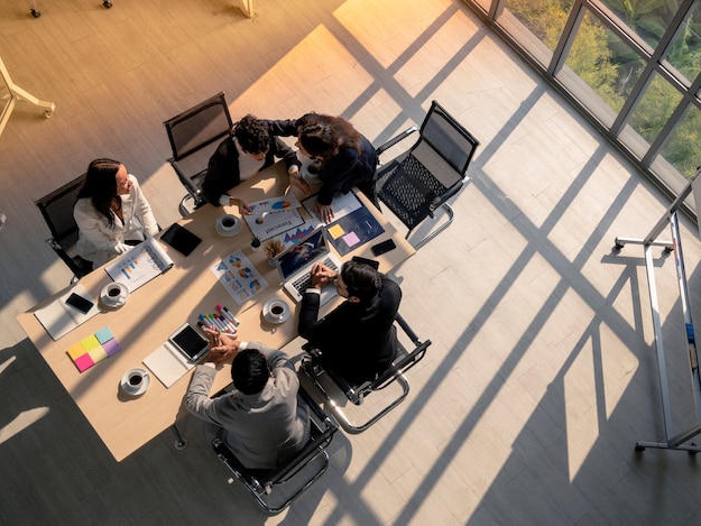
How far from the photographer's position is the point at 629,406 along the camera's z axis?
4982mm

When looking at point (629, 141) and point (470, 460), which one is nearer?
point (470, 460)

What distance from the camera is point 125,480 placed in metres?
4.46

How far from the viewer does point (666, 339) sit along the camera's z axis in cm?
524

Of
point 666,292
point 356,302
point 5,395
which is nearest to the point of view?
point 356,302

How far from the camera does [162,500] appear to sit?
4413mm

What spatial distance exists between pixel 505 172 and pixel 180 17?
2991 millimetres

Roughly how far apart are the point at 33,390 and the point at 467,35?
449 cm

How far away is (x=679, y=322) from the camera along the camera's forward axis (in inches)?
209

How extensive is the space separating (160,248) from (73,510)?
1.62 m

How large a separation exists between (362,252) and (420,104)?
2.19 m

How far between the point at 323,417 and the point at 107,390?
113cm

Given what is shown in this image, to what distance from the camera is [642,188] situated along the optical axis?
19.3 feet

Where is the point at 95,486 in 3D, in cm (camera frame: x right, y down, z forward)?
(-150, 132, 442)

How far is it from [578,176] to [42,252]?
4.01 m

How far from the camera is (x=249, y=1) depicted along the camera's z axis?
6.27 meters

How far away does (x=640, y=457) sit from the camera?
480cm

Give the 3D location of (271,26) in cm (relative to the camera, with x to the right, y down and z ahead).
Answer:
(-66, -200, 634)

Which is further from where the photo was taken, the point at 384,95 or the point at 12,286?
the point at 384,95

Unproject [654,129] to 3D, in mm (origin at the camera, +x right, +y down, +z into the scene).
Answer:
(2343, -1029, 5783)

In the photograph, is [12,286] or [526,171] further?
[526,171]

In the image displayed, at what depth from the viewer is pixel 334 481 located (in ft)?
15.0

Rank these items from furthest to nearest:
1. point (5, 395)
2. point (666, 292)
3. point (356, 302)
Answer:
point (666, 292), point (5, 395), point (356, 302)
